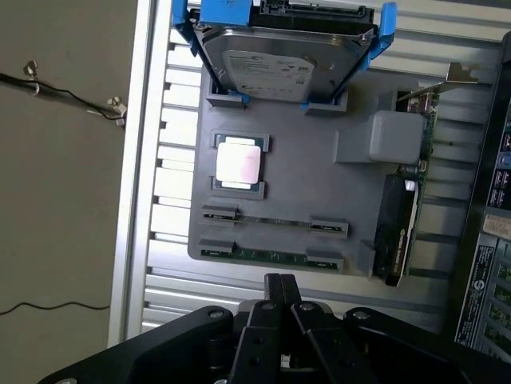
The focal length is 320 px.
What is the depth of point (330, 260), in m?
0.309
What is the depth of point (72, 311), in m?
1.238
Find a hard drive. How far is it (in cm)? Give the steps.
Position in the image: (274, 50)
Edge pixels: (191, 49), (379, 54)
Size in pixels = √((379 - 191)² + (54 - 49)²) = 188 px
Physical size ≈ 11.2 cm
Depth = focal length · physical size / size in pixels = 320 · 11.2 / 188 = 19.1 cm
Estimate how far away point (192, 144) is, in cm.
33.1
